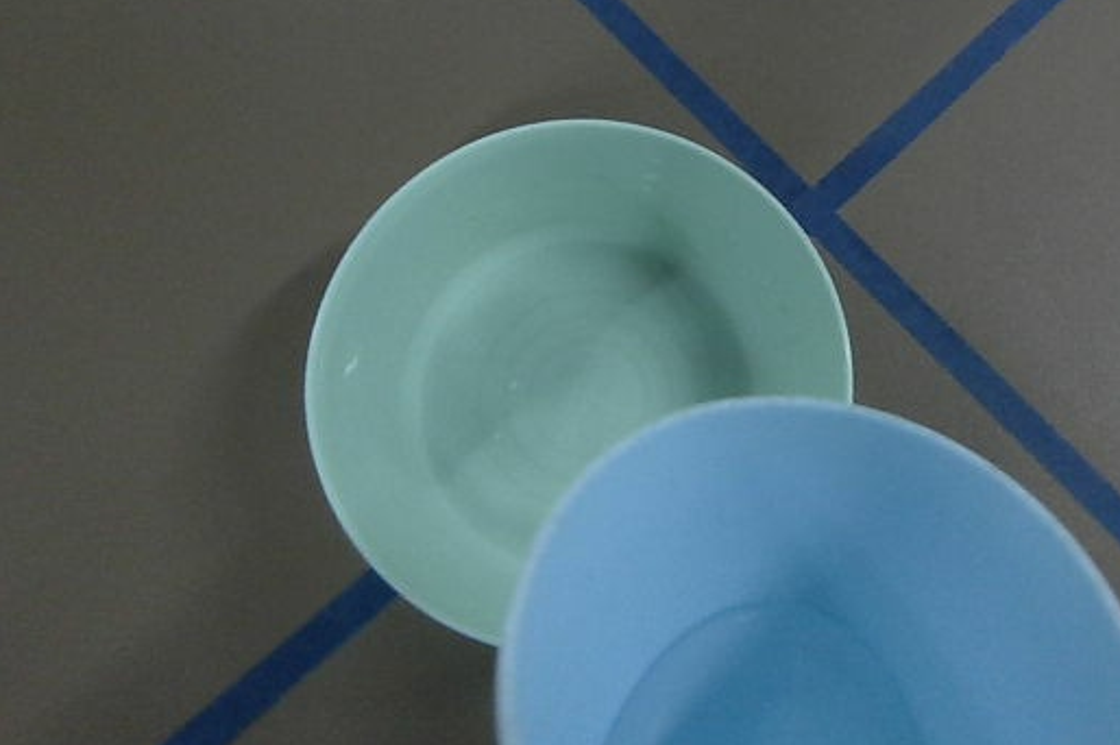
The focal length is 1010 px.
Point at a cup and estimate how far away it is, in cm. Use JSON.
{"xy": [576, 282], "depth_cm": 27.0}
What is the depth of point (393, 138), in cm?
28.8
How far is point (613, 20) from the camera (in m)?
0.307
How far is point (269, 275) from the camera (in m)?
0.272
